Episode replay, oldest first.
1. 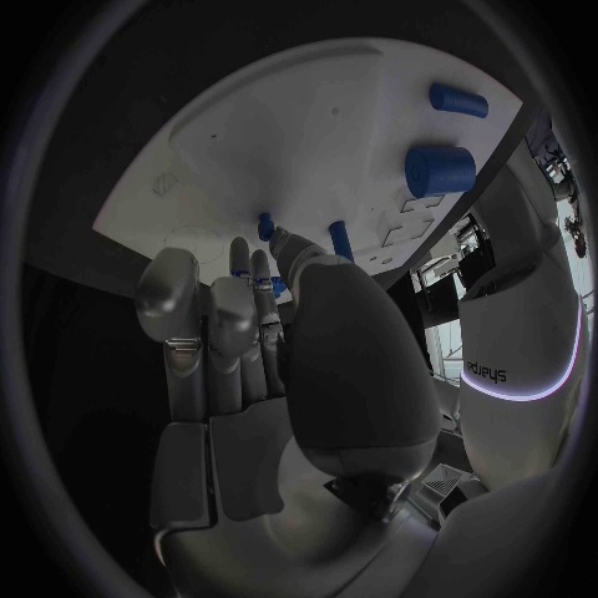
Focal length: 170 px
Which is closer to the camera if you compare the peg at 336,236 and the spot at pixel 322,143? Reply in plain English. Of the two, the peg at 336,236 and the spot at pixel 322,143, the one nearest the camera is the spot at pixel 322,143.
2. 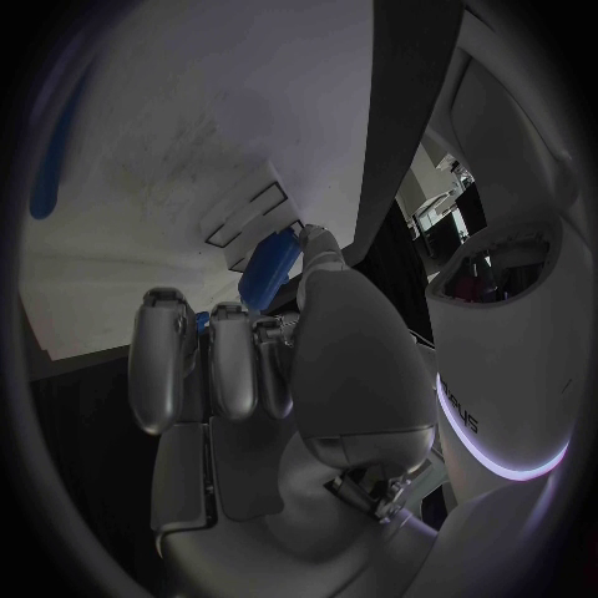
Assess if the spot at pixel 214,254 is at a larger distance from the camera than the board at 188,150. Yep
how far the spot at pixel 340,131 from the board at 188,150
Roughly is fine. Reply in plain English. The 3D distance between the spot at pixel 340,131 and the board at 188,150 comes to 8 centimeters.
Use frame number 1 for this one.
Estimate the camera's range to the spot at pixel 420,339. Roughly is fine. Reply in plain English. The spot at pixel 420,339 sits 114 centimeters from the camera.
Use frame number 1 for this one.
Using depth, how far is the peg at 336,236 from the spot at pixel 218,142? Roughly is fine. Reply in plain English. The straight-line distance between the peg at 336,236 and the spot at pixel 218,142 is 12 centimeters.
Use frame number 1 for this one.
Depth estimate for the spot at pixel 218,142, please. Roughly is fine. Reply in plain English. The spot at pixel 218,142 is at a depth of 7 centimeters.
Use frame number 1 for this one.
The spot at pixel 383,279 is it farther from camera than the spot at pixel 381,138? Yep
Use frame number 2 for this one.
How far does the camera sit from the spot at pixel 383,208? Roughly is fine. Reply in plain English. The spot at pixel 383,208 sits 23 centimeters from the camera.
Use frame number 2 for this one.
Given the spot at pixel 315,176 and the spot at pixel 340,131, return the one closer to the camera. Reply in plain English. Between the spot at pixel 315,176 and the spot at pixel 340,131, the lens is nearest to the spot at pixel 340,131.
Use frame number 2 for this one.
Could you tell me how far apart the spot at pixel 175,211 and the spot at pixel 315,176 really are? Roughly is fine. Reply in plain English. The 3D distance between the spot at pixel 175,211 and the spot at pixel 315,176 comes to 9 centimeters.
